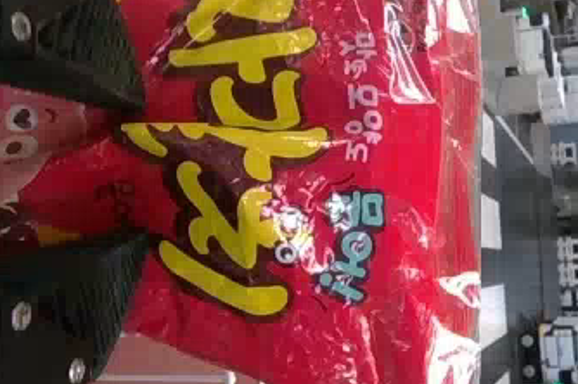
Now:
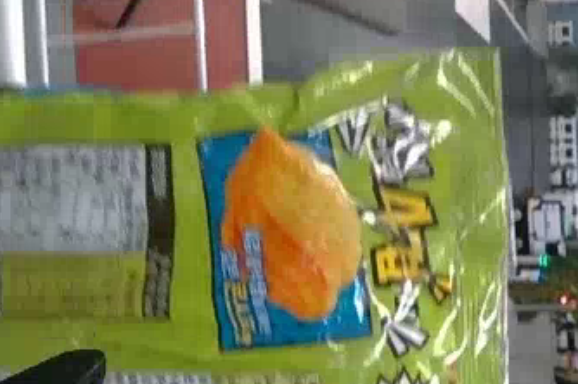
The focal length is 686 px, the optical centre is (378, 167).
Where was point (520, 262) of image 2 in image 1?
out of view
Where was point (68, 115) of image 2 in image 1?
out of view
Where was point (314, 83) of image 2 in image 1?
out of view
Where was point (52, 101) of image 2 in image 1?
out of view
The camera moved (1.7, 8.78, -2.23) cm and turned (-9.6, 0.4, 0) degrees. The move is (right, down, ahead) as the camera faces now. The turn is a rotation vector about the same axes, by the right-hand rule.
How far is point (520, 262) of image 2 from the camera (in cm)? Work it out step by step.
Match in image 1: out of view, so can't triangulate
Depth by eye ≈ 705.6 cm
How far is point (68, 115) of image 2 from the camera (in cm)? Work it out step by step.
Match in image 1: out of view, so can't triangulate
Depth by eye ≈ 22.5 cm
